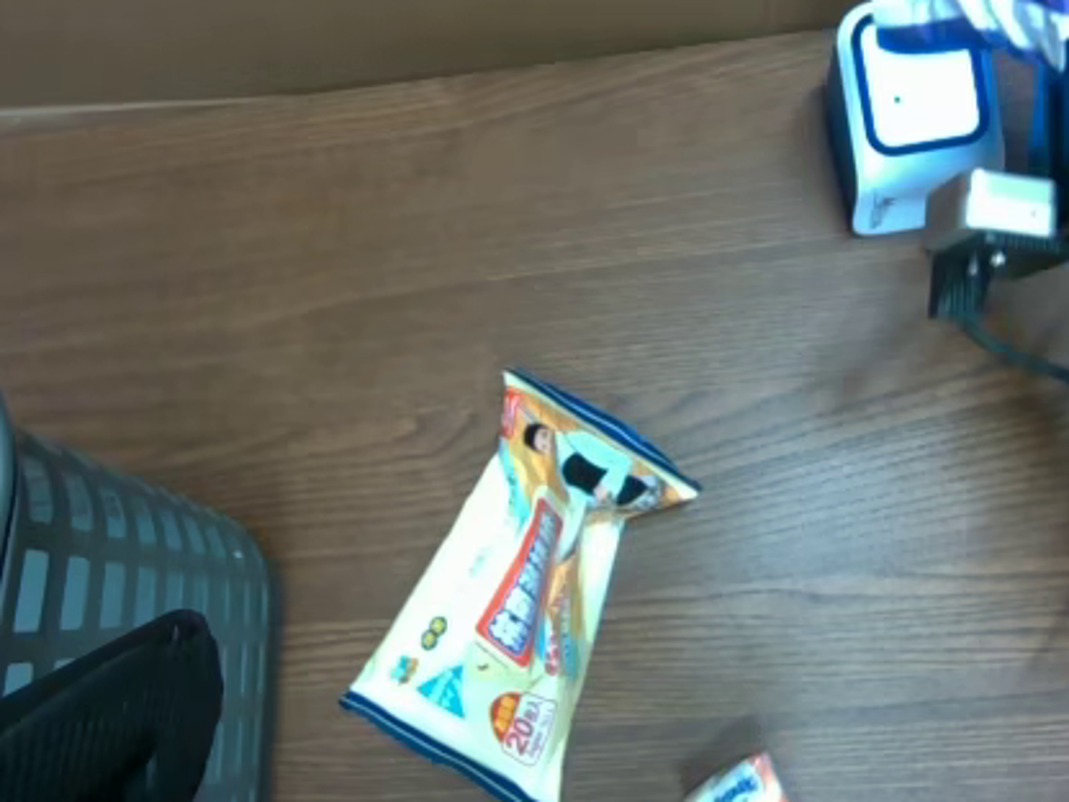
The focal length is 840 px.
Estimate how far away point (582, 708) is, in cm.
48.4
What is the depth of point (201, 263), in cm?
59.0
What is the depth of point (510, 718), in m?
0.450
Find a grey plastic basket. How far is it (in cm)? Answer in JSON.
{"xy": [6, 553], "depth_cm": 25.0}
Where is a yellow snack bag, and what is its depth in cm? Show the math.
Location: (468, 685)
Opposite edges: (445, 762), (616, 422)
Span in pixels = √((616 - 445)² + (762 - 422)²) = 381 px
True span ≈ 21.1 cm
Distance = focal length × true span / span in pixels = 840 × 21.1 / 381 = 46.5 cm
